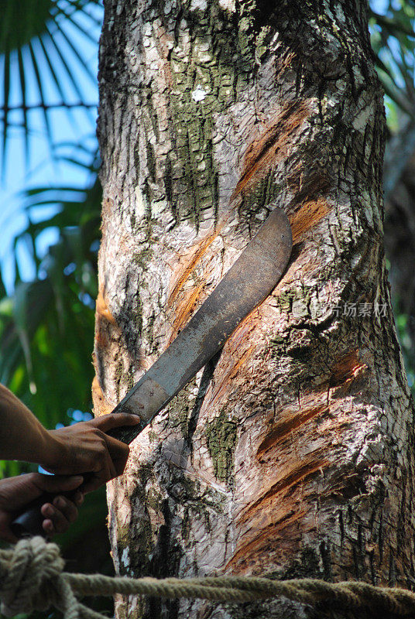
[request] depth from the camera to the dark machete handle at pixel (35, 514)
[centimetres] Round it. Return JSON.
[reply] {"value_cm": 107}
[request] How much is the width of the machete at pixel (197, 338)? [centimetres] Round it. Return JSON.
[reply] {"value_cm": 6}
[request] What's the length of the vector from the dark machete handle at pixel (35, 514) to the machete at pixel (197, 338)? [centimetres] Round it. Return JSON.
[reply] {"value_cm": 32}
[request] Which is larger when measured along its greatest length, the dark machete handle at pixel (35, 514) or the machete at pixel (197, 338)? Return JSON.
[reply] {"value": "machete"}
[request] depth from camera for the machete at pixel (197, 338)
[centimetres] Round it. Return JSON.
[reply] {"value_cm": 118}
